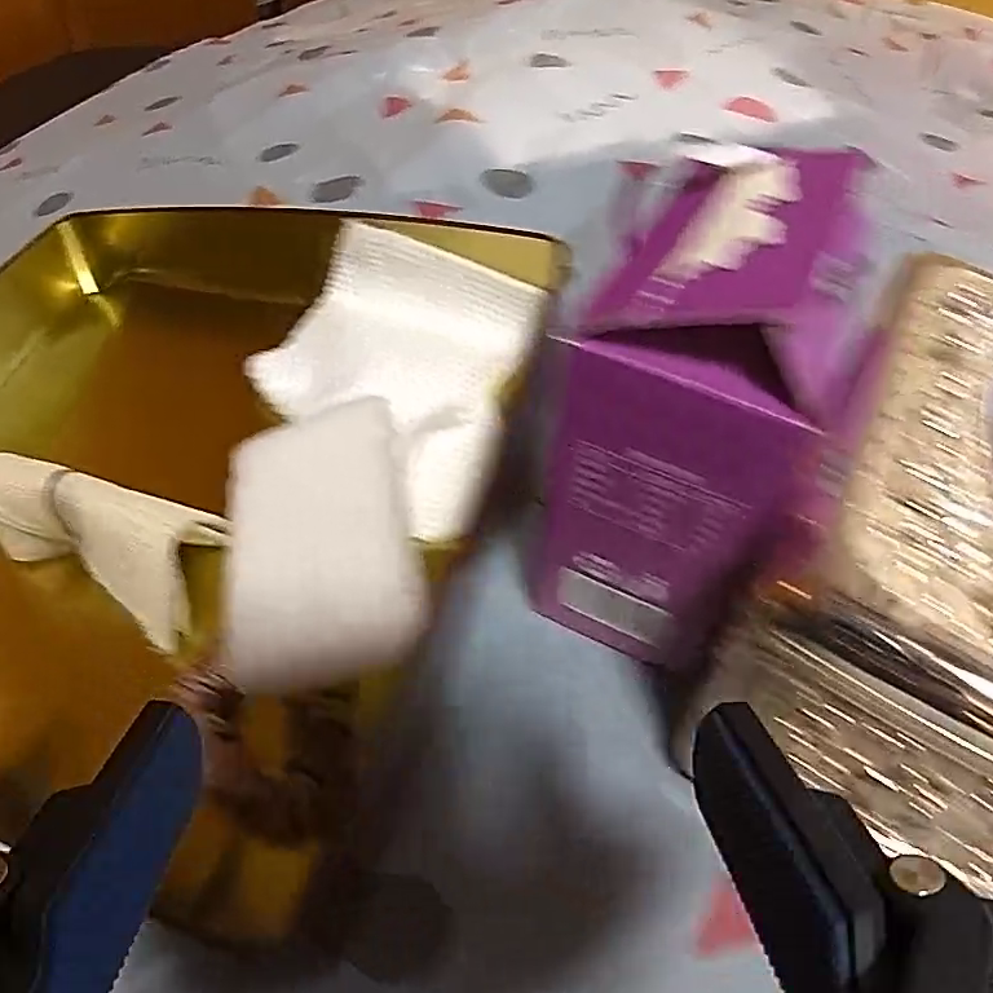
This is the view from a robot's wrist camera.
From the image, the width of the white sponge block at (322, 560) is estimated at 5 centimeters.
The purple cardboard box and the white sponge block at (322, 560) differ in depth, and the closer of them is the purple cardboard box.
